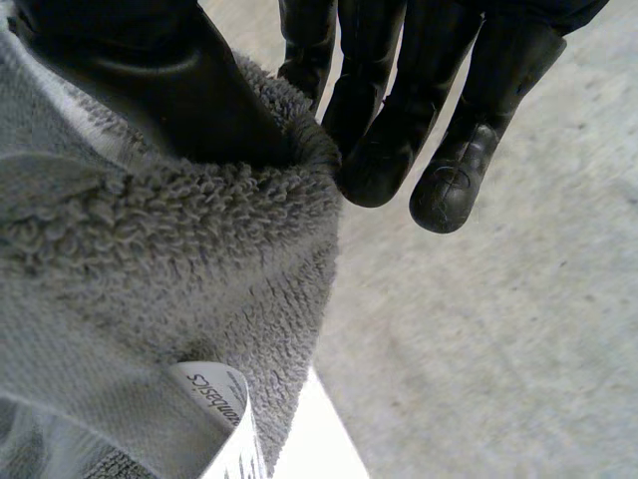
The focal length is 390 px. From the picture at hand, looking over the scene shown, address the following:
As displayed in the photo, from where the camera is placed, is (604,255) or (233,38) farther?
(233,38)

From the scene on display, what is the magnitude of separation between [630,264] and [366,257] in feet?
1.247

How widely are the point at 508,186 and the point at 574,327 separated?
8.93 inches

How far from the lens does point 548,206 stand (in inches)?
22.89

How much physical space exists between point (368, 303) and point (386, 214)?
16.0 centimetres

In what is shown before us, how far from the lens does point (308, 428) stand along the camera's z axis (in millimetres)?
615

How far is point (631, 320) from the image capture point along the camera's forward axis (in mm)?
535

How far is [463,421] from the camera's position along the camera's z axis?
2.027 feet

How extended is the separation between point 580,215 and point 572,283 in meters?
0.100

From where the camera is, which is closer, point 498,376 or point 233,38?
point 498,376

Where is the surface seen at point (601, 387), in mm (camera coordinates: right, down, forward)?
(402, 213, 546)

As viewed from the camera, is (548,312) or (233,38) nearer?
(548,312)

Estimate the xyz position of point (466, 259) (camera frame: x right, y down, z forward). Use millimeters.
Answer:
(240, 38, 626)

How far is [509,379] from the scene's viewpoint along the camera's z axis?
1.946ft

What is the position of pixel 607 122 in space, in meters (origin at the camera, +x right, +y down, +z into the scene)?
(0.417, -0.163, 0.555)

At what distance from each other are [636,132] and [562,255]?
19.5cm

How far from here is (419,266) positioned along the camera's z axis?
0.655 m

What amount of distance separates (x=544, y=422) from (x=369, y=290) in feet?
1.061

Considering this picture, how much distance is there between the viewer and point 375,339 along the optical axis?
0.681m

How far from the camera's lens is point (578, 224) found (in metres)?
0.565

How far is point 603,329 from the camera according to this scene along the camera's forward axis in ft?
1.797
